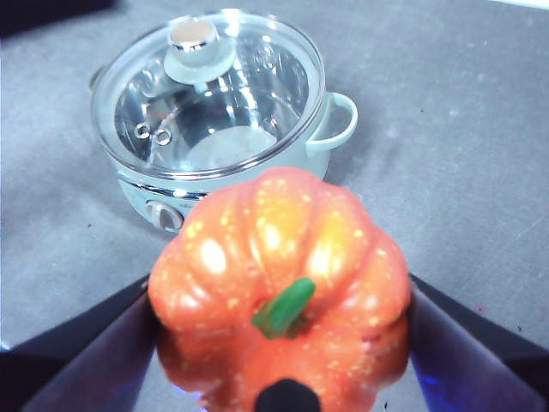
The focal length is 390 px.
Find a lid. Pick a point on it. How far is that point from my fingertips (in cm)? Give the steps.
Where the fingertips would meet: pixel (280, 279), depth: about 13.4 cm
Lid: pixel (212, 93), depth: about 50.1 cm
Ahead = object depth - fingertip depth = 50.1 - 13.4 = 36.7 cm
Right of the fingertips: about -8.9 cm
Down from the fingertips: about -16.9 cm
Straight-line distance = sqrt(ahead^2 + right^2 + down^2) = sqrt(36.7^2 + (-8.9)^2 + (-16.9)^2) = 41.4 cm
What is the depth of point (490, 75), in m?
0.563
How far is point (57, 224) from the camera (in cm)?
49.1
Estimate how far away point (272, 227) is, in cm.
9.4
